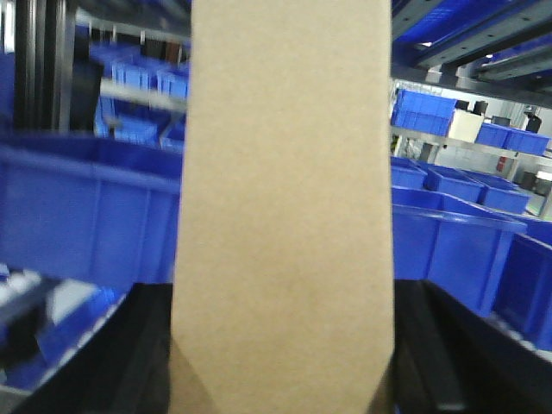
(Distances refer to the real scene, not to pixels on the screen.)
Question: What's the spatial distance between point x=412, y=201 and point x=224, y=36?
Answer: About 86.8 cm

Question: Report the depth value at point x=250, y=250.
Answer: About 9.0 cm

Question: Report the depth difference of point x=445, y=61 with respect to point x=182, y=232.
Answer: About 85.2 cm

Question: Point x=182, y=232 and point x=445, y=61: distance?
Answer: About 98.7 cm

Question: How far away does point x=412, y=201 sit from the point where this was shot?
Answer: About 90.4 cm

